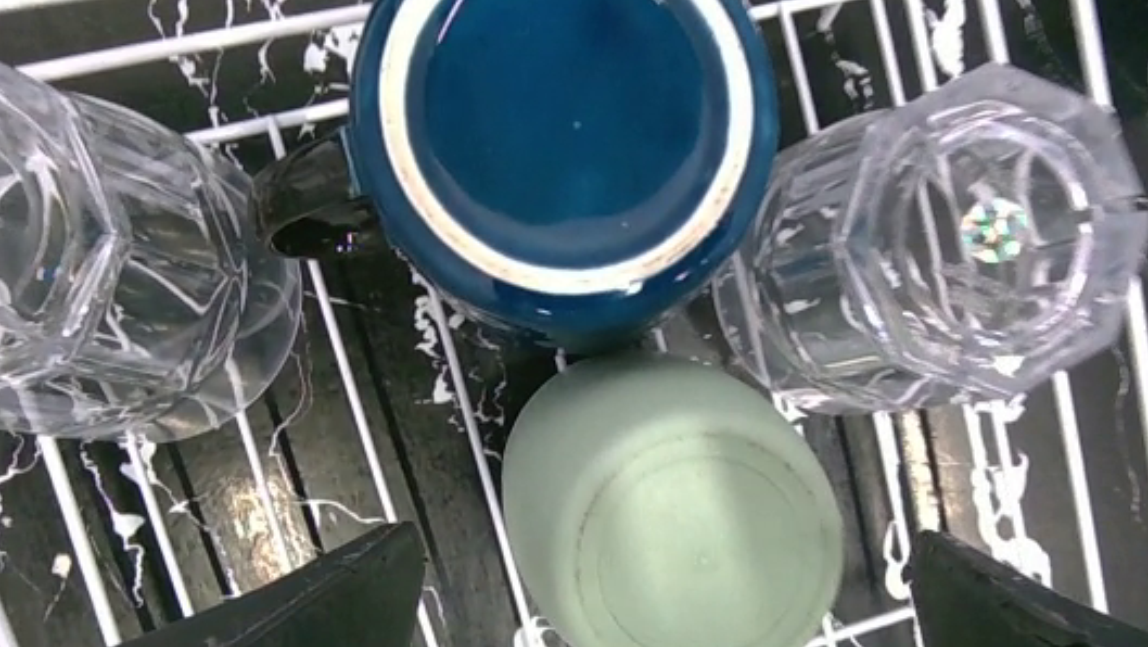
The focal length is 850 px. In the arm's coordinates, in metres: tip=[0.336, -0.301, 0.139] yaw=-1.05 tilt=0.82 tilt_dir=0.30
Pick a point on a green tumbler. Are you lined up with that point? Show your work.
Green tumbler: pixel (673, 519)
Spot straight below the gripper: (669, 551)
Gap right in the image ≈ 0.000 m
Gap up in the image ≈ 0.006 m
Image right, in the arm's axes = (cos(yaw), sin(yaw)) = (cos(-1.05), sin(-1.05)) = (0.498, -0.867)
Image up, in the arm's axes = (-sin(yaw), cos(yaw)) = (0.867, 0.498)
Move = gap right × image right + gap up × image up = 0.000 × (0.498, -0.867) + 0.006 × (0.867, 0.498) = (0.005, 0.003) m
Target = tip + move = (0.336, -0.301) + (0.005, 0.003) = (0.341, -0.298) m
Distance to move = √(0.005² + 0.003²) = 0.006 m
Lined up (within 0.02 m)? 0.006 < 0.02, so yes
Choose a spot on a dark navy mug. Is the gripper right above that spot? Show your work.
Dark navy mug: pixel (558, 142)
Spot straight below the gripper: (669, 551)
Gap right in the image ≈ -0.018 m
Gap up in the image ≈ 0.075 m
Image right, in the arm's axes = (cos(yaw), sin(yaw)) = (cos(-1.05), sin(-1.05)) = (0.498, -0.867)
Image up, in the arm's axes = (-sin(yaw), cos(yaw)) = (0.867, 0.498)
Move = gap right × image right + gap up × image up = -0.018 × (0.498, -0.867) + 0.075 × (0.867, 0.498) = (0.056, 0.053) m
Target = tip + move = (0.336, -0.301) + (0.056, 0.053) = (0.392, -0.248) m
Distance to move = √(0.056² + 0.053²) = 0.077 m
Lined up (within 0.02 m)? 0.077 ≥ 0.02, so no
